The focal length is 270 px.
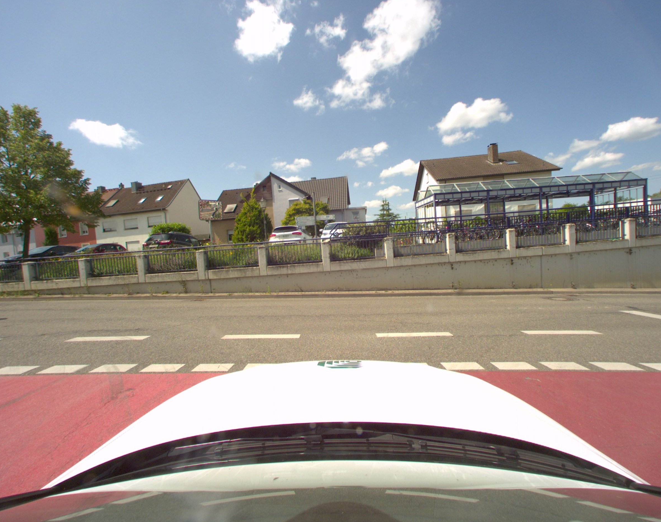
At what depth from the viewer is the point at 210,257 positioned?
1134cm

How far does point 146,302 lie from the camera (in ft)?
33.8

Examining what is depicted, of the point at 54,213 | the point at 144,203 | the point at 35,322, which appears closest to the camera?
the point at 35,322

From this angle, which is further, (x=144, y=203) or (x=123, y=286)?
(x=144, y=203)

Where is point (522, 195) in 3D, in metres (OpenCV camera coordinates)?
(11.79, -3.98, 16.27)

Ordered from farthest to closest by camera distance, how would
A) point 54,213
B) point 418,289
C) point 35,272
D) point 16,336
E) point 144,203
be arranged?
point 144,203, point 54,213, point 35,272, point 418,289, point 16,336

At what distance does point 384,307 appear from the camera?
27.1 feet

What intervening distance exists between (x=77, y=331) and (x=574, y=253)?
16.7 m

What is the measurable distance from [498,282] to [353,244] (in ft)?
20.4

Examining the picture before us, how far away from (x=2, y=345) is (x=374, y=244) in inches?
413

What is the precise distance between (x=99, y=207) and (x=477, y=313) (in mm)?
20797

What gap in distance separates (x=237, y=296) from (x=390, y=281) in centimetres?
612

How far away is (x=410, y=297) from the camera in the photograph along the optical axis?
10.1 meters

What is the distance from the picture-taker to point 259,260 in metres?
11.0

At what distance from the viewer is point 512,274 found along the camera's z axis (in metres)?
11.1

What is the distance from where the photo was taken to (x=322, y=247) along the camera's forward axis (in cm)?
1083

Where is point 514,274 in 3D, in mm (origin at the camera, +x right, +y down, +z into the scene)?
(7688, 546, 11074)

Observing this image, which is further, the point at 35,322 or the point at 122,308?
the point at 122,308

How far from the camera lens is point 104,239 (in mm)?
37086

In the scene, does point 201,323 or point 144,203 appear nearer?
point 201,323

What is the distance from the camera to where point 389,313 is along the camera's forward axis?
7.31 metres

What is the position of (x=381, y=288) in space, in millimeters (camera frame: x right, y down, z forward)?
(2090, 1116, 11042)

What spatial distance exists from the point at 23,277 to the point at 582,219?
82.9 ft
